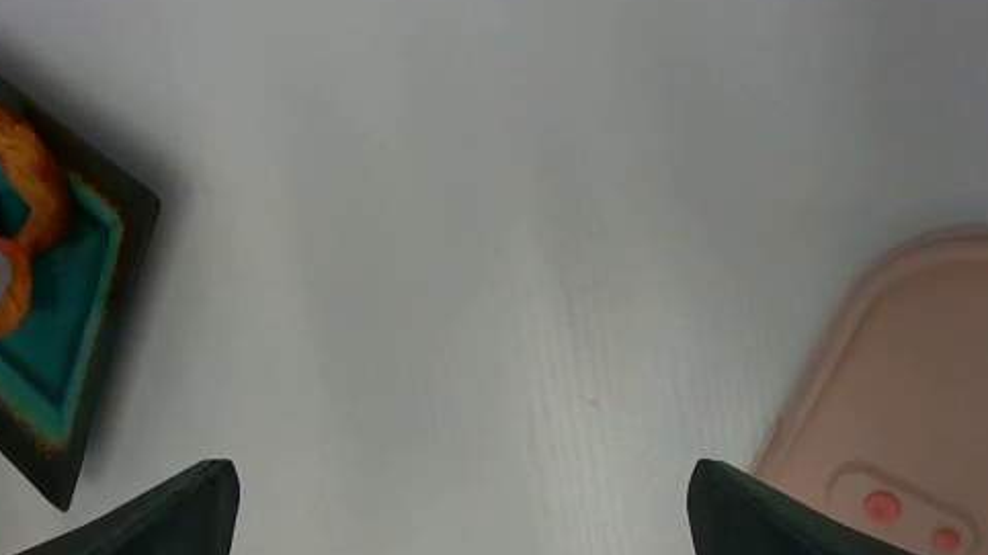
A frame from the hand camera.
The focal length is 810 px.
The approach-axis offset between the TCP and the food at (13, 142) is 259 millimetres.
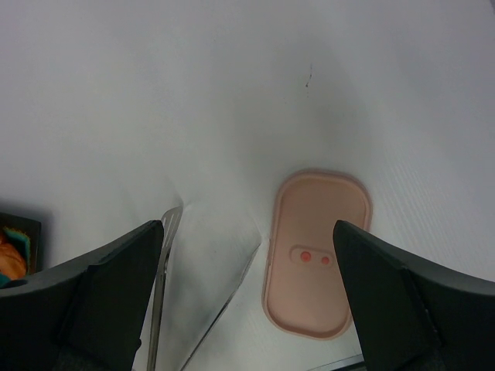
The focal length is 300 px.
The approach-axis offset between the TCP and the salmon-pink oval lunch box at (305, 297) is 44 millimetres.
